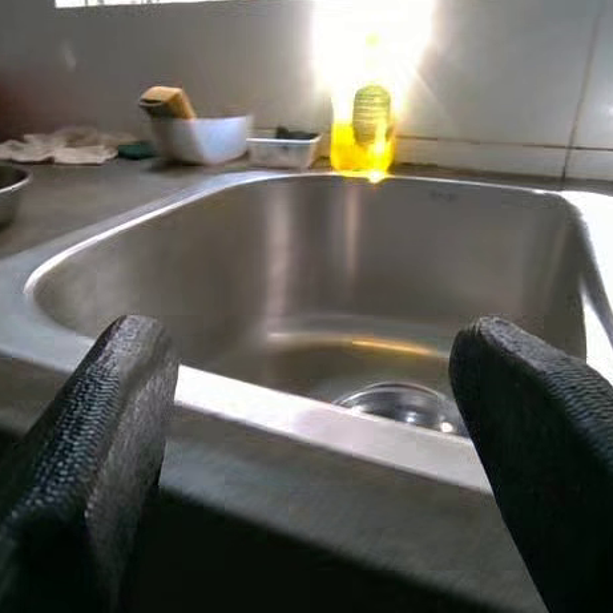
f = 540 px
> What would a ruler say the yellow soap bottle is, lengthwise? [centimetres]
13 cm.
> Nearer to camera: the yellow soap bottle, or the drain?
The drain.
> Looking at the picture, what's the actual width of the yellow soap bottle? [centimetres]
7 cm.
